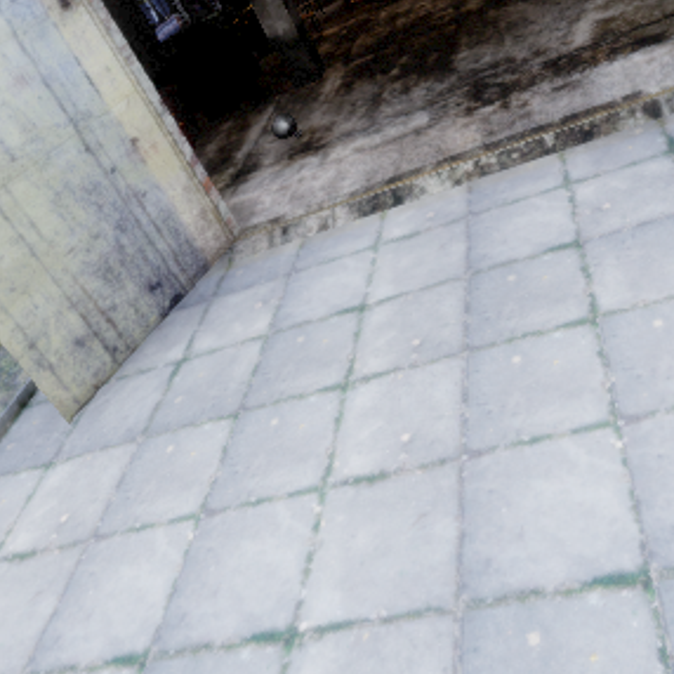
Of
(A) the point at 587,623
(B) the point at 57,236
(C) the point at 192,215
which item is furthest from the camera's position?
(C) the point at 192,215

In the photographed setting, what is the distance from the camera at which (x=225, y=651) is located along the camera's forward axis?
482 cm

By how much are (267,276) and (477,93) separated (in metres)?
3.75

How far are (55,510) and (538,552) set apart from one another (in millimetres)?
4203

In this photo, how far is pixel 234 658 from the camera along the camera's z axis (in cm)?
476

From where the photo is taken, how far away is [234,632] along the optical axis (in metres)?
4.89

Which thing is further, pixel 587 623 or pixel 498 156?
pixel 498 156

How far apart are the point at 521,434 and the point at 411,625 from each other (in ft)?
4.31

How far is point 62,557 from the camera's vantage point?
623 centimetres

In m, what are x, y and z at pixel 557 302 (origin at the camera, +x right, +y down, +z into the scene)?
(1.69, -0.29, 5.69)

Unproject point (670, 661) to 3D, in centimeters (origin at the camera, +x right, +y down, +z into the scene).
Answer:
(149, 138, 357)

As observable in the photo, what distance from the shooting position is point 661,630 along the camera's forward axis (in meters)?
3.68

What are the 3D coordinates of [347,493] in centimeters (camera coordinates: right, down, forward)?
(9, 97, 528)

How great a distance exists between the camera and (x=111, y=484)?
6656 mm

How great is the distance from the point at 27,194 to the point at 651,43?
6954 mm

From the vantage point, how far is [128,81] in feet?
25.8

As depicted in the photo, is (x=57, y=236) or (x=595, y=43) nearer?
(x=57, y=236)

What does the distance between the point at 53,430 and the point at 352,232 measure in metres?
3.55

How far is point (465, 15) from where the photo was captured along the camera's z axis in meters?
12.4

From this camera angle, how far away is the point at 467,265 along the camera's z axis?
664 centimetres

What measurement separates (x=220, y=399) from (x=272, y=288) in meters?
1.58

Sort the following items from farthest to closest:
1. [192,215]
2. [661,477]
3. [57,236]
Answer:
[192,215], [57,236], [661,477]

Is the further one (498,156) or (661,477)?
(498,156)
